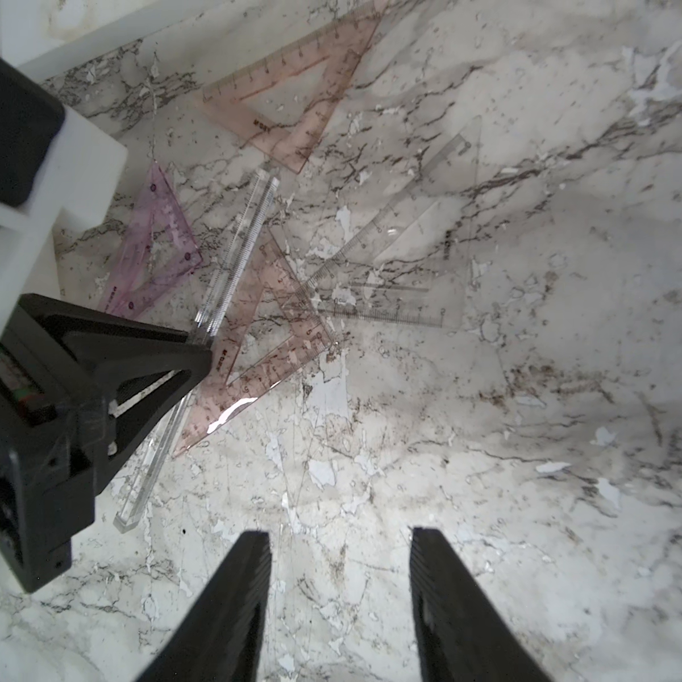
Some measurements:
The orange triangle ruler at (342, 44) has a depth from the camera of 0.187 meters.
